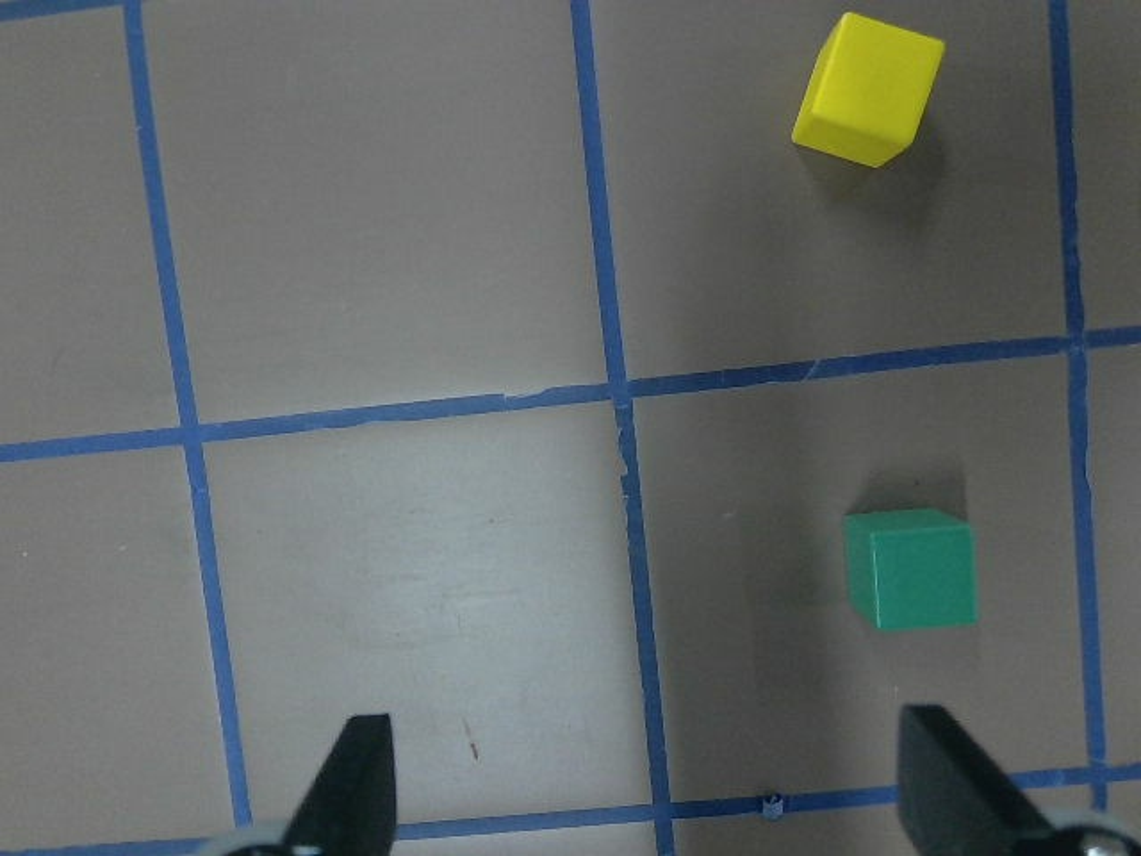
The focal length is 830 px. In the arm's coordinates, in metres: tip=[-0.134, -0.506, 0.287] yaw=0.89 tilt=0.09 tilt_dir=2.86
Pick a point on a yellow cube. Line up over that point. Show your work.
Yellow cube: pixel (874, 75)
Going straight down, the gripper lands at: (620, 517)
Gap right in the image ≈ 0.121 m
Gap up in the image ≈ 0.213 m
Image right, in the arm's axes = (cos(yaw), sin(yaw)) = (cos(0.89), sin(0.89)) = (0.629, 0.777)
Image up, in the arm's axes = (-sin(yaw), cos(yaw)) = (-0.777, 0.629)
Move = gap right × image right + gap up × image up = 0.121 × (0.629, 0.777) + 0.213 × (-0.777, 0.629) = (-0.089, 0.228) m
New position = tip + move = (-0.134, -0.506) + (-0.089, 0.228) = (-0.223, -0.278) m
Distance to move = √((-0.089)² + 0.228²) = 0.245 m
Already lined up (within 0.02 m)? 0.245 ≥ 0.02, so no
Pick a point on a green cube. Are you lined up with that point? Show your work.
Green cube: pixel (910, 557)
Going straight down, the gripper lands at: (620, 517)
Gap right in the image ≈ 0.139 m
Gap up in the image ≈ -0.015 m
Image right, in the arm's axes = (cos(yaw), sin(yaw)) = (cos(0.89), sin(0.89)) = (0.629, 0.777)
Image up, in the arm's axes = (-sin(yaw), cos(yaw)) = (-0.777, 0.629)
Move = gap right × image right + gap up × image up = 0.139 × (0.629, 0.777) + (-0.015) × (-0.777, 0.629) = (0.099, 0.099) m
New position = tip + move = (-0.134, -0.506) + (0.099, 0.099) = (-0.035, -0.407) m
Distance to move = √(0.099² + 0.099²) = 0.140 m
Lined up (within 0.02 m)? 0.140 ≥ 0.02, so no
